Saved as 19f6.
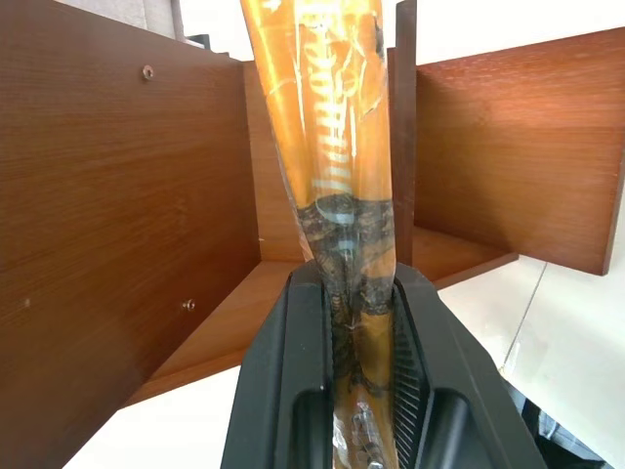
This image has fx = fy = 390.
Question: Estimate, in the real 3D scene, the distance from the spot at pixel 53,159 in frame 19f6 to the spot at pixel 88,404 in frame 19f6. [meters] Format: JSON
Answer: {"estimate_m": 0.11}

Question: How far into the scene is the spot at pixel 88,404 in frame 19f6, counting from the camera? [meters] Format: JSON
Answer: {"estimate_m": 0.18}

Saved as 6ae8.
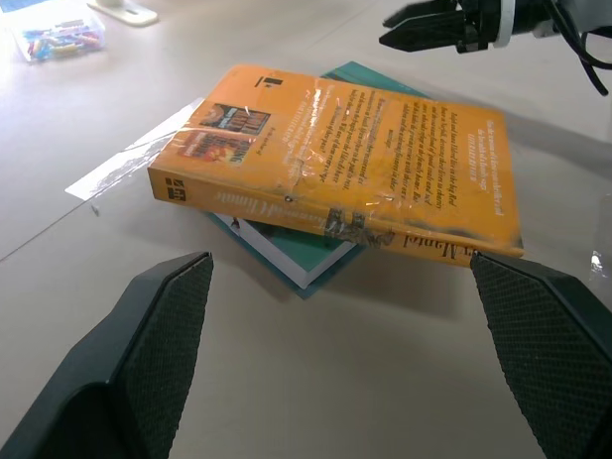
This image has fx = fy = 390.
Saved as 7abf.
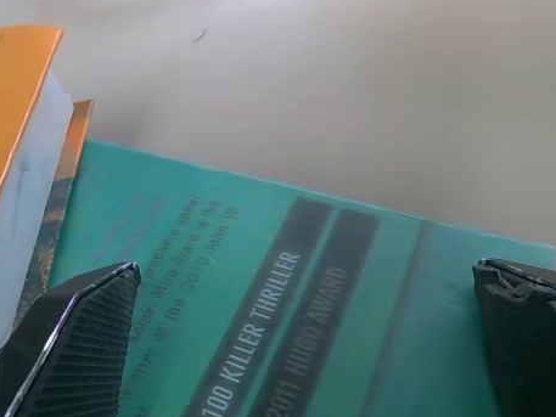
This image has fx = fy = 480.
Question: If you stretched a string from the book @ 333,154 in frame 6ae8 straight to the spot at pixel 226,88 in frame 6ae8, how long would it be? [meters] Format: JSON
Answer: {"estimate_m": 0.12}

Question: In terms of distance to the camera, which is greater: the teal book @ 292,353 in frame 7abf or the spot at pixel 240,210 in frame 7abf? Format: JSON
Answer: {"estimate": "spot at pixel 240,210 in frame 7abf"}

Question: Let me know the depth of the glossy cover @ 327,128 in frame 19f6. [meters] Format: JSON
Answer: {"estimate_m": 0.06}

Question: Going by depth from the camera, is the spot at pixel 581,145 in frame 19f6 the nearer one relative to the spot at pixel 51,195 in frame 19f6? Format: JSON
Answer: {"estimate": false}

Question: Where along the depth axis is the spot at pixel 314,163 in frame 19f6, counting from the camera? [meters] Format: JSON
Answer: {"estimate_m": 0.07}

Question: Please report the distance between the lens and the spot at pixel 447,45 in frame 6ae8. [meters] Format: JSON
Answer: {"estimate_m": 0.34}

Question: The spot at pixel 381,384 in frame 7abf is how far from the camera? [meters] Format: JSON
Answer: {"estimate_m": 0.09}

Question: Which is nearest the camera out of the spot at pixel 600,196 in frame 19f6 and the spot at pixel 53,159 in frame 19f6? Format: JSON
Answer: {"estimate": "spot at pixel 53,159 in frame 19f6"}

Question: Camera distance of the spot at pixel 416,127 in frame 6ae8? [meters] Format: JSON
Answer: {"estimate_m": 0.29}

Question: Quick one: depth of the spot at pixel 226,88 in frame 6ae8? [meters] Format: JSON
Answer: {"estimate_m": 0.32}

